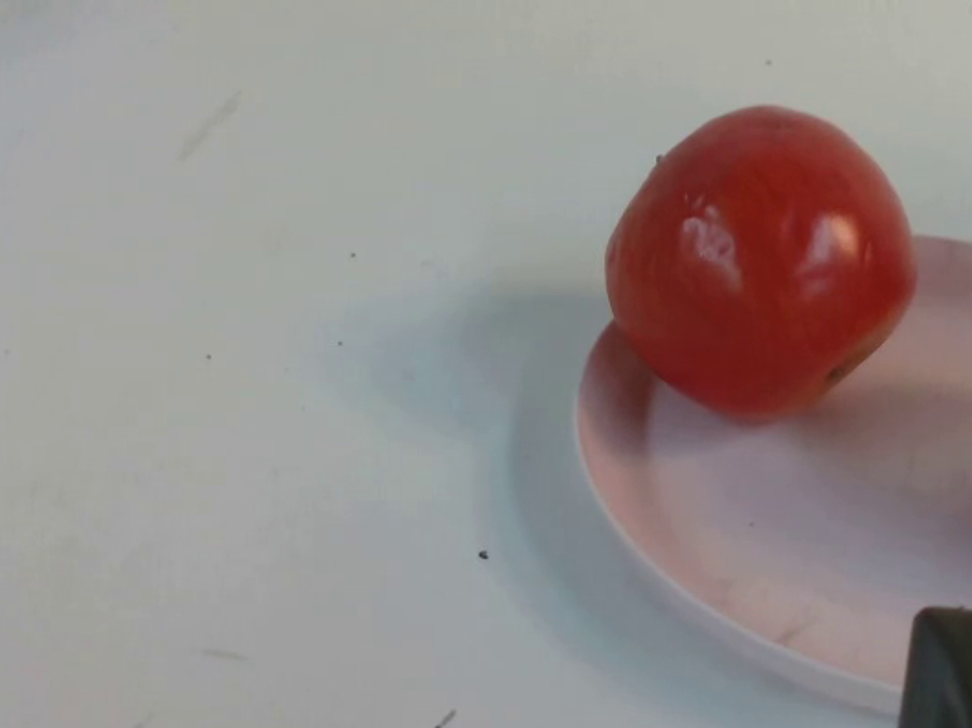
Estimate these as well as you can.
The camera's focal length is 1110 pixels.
**If the right half of the photo were blacked out, could you still see the shiny red apple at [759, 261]?
[a] no
[b] yes**
[a] no

**If arms enter from the left and right edges of the photo and the nearer arm always does the grasp, should the right arm take the shiny red apple?
[a] no
[b] yes**
[b] yes

